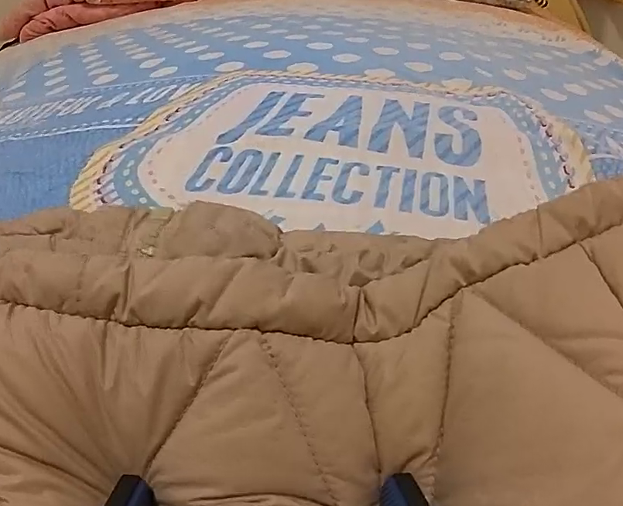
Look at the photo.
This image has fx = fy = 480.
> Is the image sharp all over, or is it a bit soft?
It's a bit soft, though the large lettering is still readable.
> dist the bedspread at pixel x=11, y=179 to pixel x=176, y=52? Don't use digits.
thirty-three centimetres
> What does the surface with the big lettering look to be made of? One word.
Fabric
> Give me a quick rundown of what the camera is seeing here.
A puffy tan quilted item with stitched seams fills the lower part of the view, with two dark gripper tips at the bottom edge. Behind it is a blue and white printed fabric, apparently bedding, with polka dots and large lettering. Some pinkish fabric shows at the top left.
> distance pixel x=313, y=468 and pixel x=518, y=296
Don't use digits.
seven centimetres
